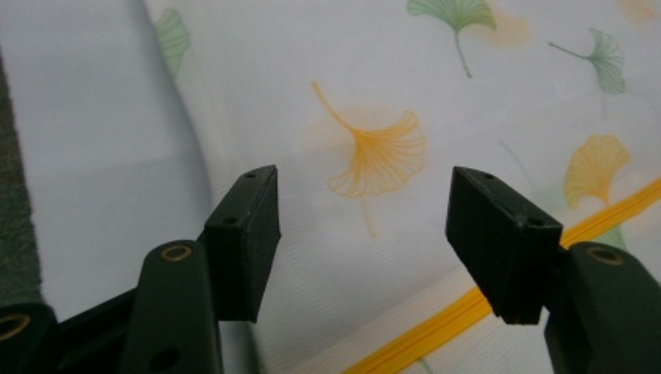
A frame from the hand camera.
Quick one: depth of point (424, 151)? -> 17.2 centimetres
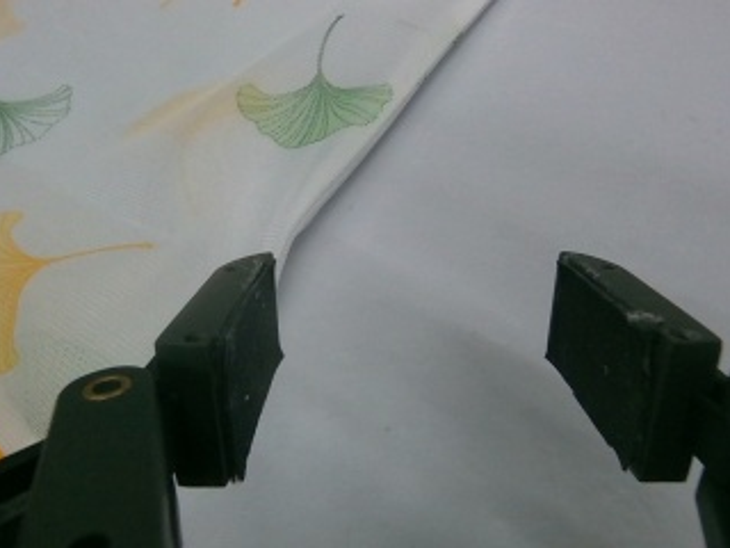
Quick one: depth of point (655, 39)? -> 16.9 centimetres
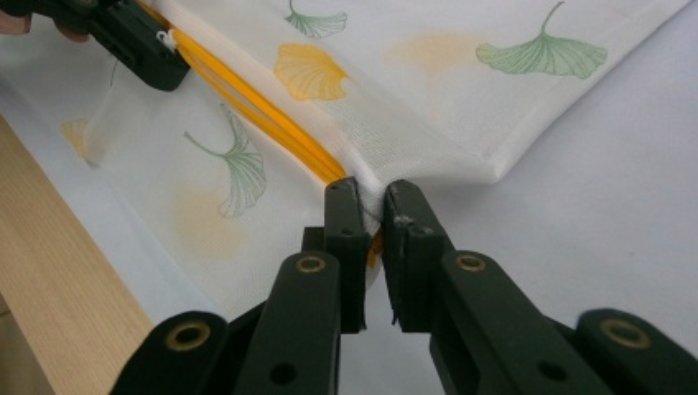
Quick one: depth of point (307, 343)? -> 5.2 centimetres
